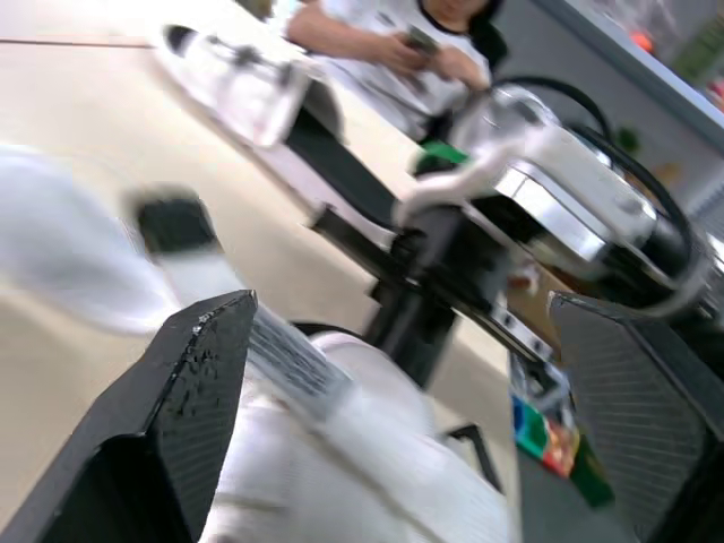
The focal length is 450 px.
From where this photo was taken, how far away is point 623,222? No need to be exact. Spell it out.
six inches

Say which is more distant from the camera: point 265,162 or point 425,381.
point 265,162

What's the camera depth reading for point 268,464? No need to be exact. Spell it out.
four inches

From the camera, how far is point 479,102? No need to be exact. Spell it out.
nine inches

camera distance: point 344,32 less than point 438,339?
no

